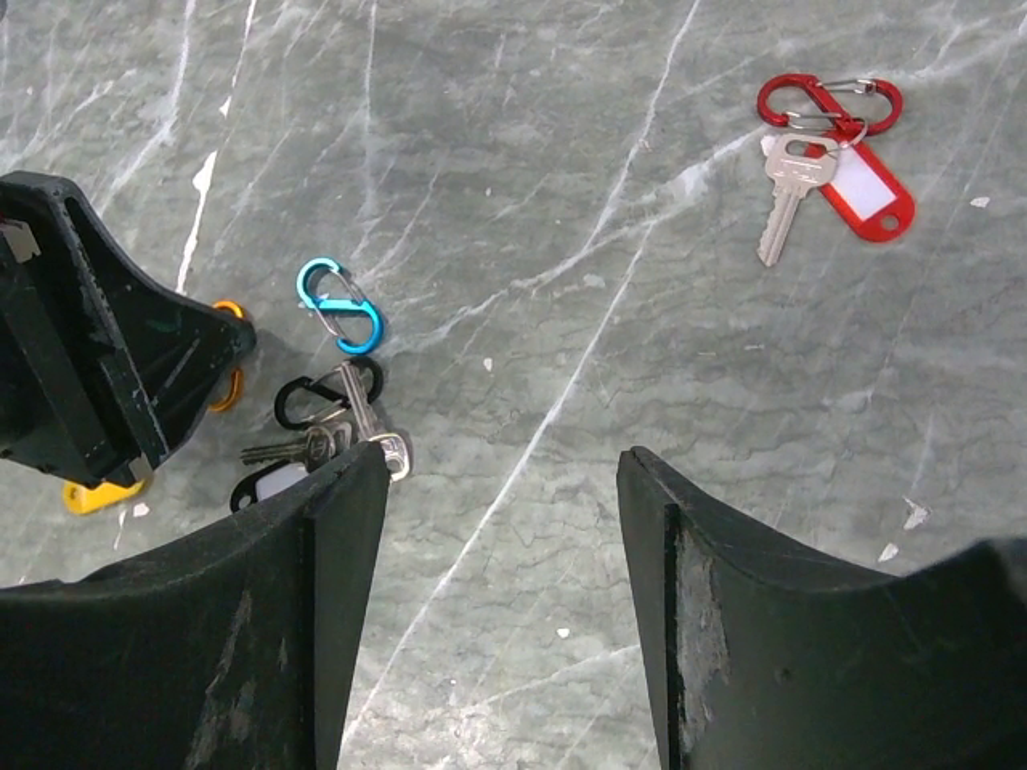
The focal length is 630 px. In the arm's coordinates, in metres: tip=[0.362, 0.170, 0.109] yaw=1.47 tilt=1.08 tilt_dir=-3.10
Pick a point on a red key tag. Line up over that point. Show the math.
Red key tag: pixel (864, 191)
Where the gripper would land: (583, 468)
Gap right in the picture ≈ 0.107 m
Gap up in the picture ≈ 0.101 m
Picture right, in the arm's axes = (cos(yaw), sin(yaw)) = (cos(1.47), sin(1.47)) = (0.101, 0.995)
Picture up, in the arm's axes = (-sin(yaw), cos(yaw)) = (-0.995, 0.101)
Move = gap right × picture right + gap up × picture up = 0.107 × (0.101, 0.995) + 0.101 × (-0.995, 0.101) = (-0.090, 0.117) m
Goal = tip + move = (0.362, 0.170) + (-0.090, 0.117) = (0.272, 0.287) m
Length of the move = √((-0.090)² + 0.117²) = 0.148 m
Lined up already (within 0.02 m)? 0.148 ≥ 0.02, so no
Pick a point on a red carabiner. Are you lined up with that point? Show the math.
Red carabiner: pixel (807, 84)
Where the gripper would land: (583, 468)
Gap right in the picture ≈ 0.091 m
Gap up in the picture ≈ 0.148 m
Picture right, in the arm's axes = (cos(yaw), sin(yaw)) = (cos(1.47), sin(1.47)) = (0.101, 0.995)
Picture up, in the arm's axes = (-sin(yaw), cos(yaw)) = (-0.995, 0.101)
Move = gap right × picture right + gap up × picture up = 0.091 × (0.101, 0.995) + 0.148 × (-0.995, 0.101) = (-0.138, 0.105) m
Goal = tip + move = (0.362, 0.170) + (-0.138, 0.105) = (0.224, 0.275) m
Length of the move = √((-0.138)² + 0.105²) = 0.173 m
Lined up (within 0.02 m)? 0.173 ≥ 0.02, so no
